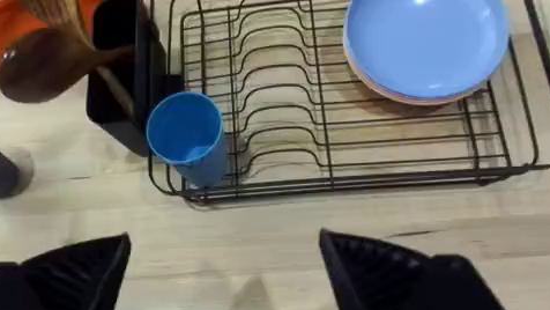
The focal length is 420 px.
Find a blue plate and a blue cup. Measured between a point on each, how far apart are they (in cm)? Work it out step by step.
Blue plate: pixel (425, 45), depth ≈ 49.7 cm
Blue cup: pixel (186, 140), depth ≈ 49.4 cm
Gap across the image ≈ 30.3 cm
Depth gap = 49.7 − 49.4 = 0.3 cm
Distance = √(gap across the image² + depth gap²) = √(30.3² + 0.3²) = 30.3 cm
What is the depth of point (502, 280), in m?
0.45
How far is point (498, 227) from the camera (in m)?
0.46
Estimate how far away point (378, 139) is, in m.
0.50
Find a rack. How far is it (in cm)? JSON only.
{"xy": [320, 137], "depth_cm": 51.4}
